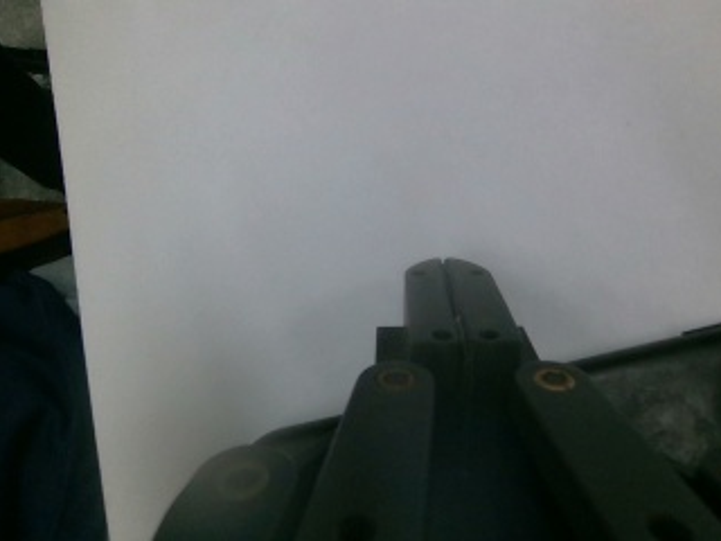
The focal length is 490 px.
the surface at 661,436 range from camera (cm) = 8.0
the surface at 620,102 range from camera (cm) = 9.6
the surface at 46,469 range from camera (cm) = 21.4
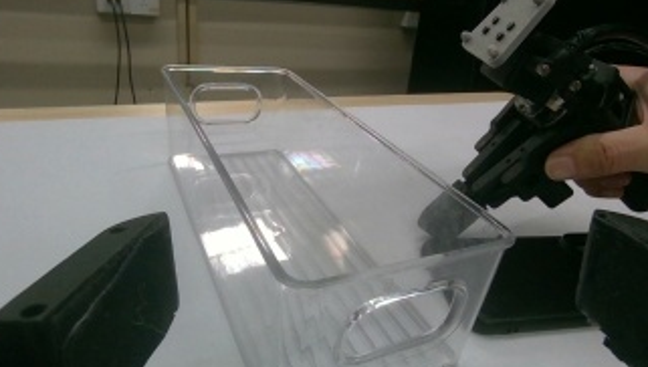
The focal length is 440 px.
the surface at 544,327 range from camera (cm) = 23.0
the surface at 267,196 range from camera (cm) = 32.3
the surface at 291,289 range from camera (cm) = 13.4
